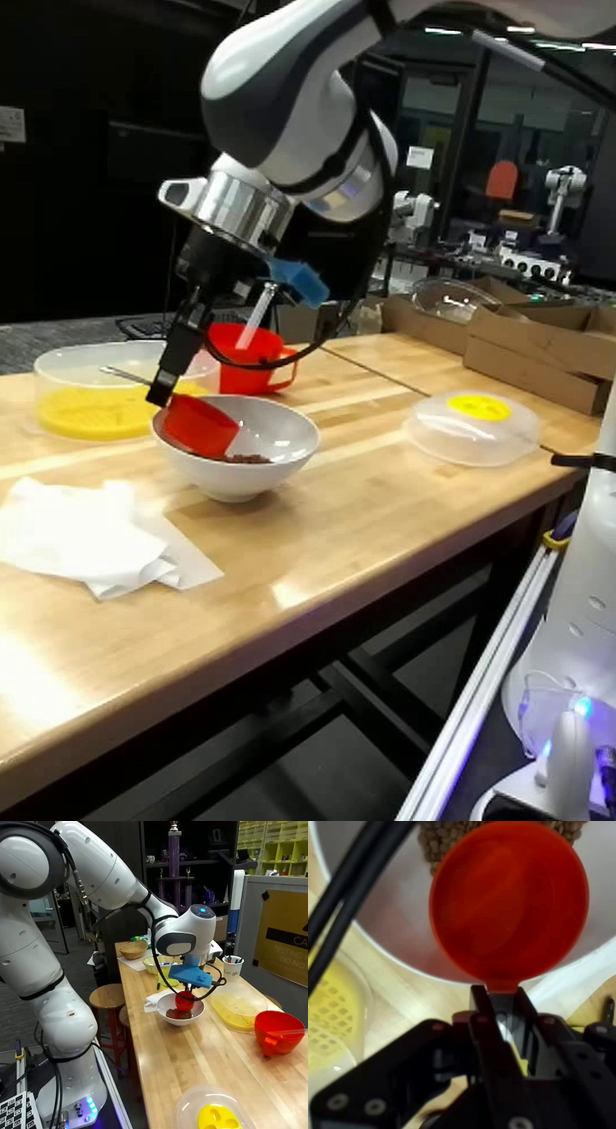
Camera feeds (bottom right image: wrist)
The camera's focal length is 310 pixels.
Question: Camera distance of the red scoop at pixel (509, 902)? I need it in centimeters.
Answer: Approx. 18.7 cm.

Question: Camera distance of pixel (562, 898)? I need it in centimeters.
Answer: Approx. 17.2 cm.

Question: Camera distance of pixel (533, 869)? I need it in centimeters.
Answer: Approx. 17.5 cm.

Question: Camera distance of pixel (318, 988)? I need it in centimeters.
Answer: Approx. 23.5 cm.

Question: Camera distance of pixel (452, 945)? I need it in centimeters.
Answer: Approx. 18.1 cm.

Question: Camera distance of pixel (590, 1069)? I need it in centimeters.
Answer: Approx. 9.4 cm.

